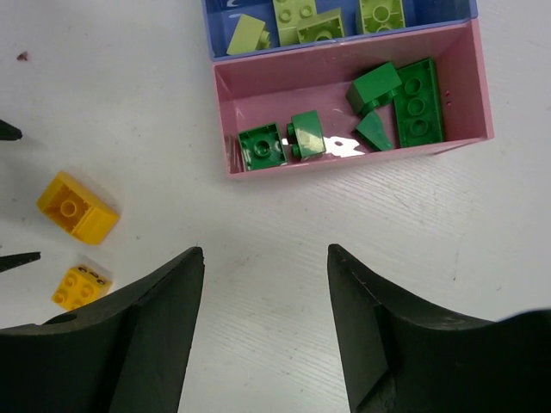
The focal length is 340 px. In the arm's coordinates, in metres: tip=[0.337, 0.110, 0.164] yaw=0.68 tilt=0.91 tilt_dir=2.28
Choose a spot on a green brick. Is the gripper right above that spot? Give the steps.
Green brick: at (417, 107)
Where the gripper would land: (278, 237)
Gap right in the image ~ 0.110 m
Gap up in the image ~ 0.101 m
Image right, in the arm's axes = (cos(yaw), sin(yaw)) = (cos(0.68), sin(0.68)) = (0.778, 0.629)
Image up, in the arm's axes = (-sin(yaw), cos(yaw)) = (-0.629, 0.778)
Move = gap right * image right + gap up * image up = 0.110 * (0.778, 0.629) + 0.101 * (-0.629, 0.778) = (0.022, 0.148) m
Goal = tip + move = (0.337, 0.110) + (0.022, 0.148) = (0.359, 0.258) m
Length of the move = sqrt(0.022**2 + 0.148**2) = 0.150 m
Lined up (within 0.02 m)? 0.150 >= 0.02, so no
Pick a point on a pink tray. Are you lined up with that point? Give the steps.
Pink tray: at (264, 89)
Where the gripper would land: (278, 237)
Gap right in the image ~ -0.009 m
Gap up in the image ~ 0.118 m
Image right, in the arm's axes = (cos(yaw), sin(yaw)) = (cos(0.68), sin(0.68)) = (0.778, 0.629)
Image up, in the arm's axes = (-sin(yaw), cos(yaw)) = (-0.629, 0.778)
Move = gap right * image right + gap up * image up = -0.009 * (0.778, 0.629) + 0.118 * (-0.629, 0.778) = (-0.081, 0.086) m
Goal = tip + move = (0.337, 0.110) + (-0.081, 0.086) = (0.256, 0.196) m
Length of the move = sqrt((-0.081)**2 + 0.086**2) = 0.118 m
Lined up (within 0.02 m)? 0.118 >= 0.02, so no
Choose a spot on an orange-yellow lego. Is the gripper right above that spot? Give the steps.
Orange-yellow lego: at (84, 217)
Where the gripper would land: (278, 237)
Gap right in the image ~ -0.154 m
Gap up in the image ~ 0.018 m
Image right, in the arm's axes = (cos(yaw), sin(yaw)) = (cos(0.68), sin(0.68)) = (0.778, 0.629)
Image up, in the arm's axes = (-sin(yaw), cos(yaw)) = (-0.629, 0.778)
Move = gap right * image right + gap up * image up = -0.154 * (0.778, 0.629) + 0.018 * (-0.629, 0.778) = (-0.131, -0.083) m
Goal = tip + move = (0.337, 0.110) + (-0.131, -0.083) = (0.206, 0.027) m
Length of the move = sqrt((-0.131)**2 + (-0.083)**2) = 0.155 m
Lined up (within 0.02 m)? 0.155 >= 0.02, so no
